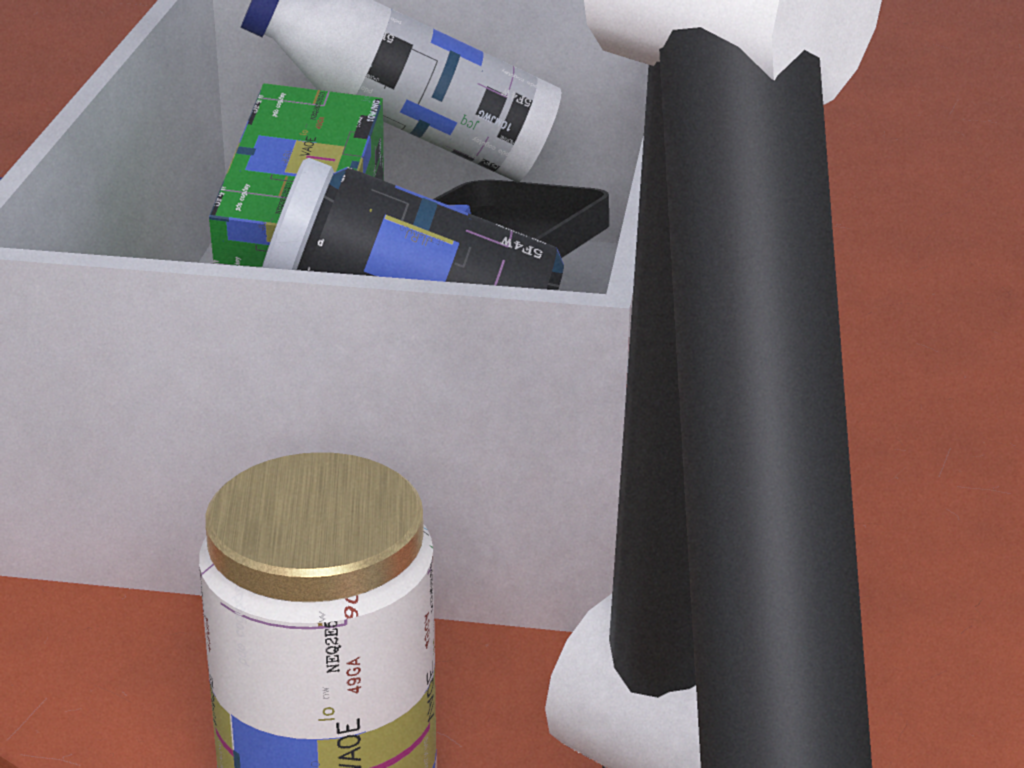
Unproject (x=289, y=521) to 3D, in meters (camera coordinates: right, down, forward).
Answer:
(-0.083, 0.051, 0.746)

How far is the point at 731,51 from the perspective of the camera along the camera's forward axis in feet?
1.819

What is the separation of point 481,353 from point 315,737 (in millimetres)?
184

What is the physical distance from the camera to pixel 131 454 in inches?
35.47

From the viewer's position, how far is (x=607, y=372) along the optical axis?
842 millimetres

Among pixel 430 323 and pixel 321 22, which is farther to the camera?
pixel 321 22

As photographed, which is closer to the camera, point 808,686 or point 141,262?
point 808,686

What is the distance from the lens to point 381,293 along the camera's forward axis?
83.9 cm

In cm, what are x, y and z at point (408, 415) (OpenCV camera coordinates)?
(-4.5, 1.4, 86.8)

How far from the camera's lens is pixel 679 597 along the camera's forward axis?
0.660 metres

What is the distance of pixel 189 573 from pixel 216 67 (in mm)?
407

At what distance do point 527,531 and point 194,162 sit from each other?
0.412 metres

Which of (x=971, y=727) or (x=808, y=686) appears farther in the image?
(x=971, y=727)

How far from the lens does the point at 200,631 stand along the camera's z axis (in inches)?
35.94

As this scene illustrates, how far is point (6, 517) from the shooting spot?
0.930 meters

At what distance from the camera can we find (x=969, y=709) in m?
0.870

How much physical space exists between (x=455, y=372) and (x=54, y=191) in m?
0.244
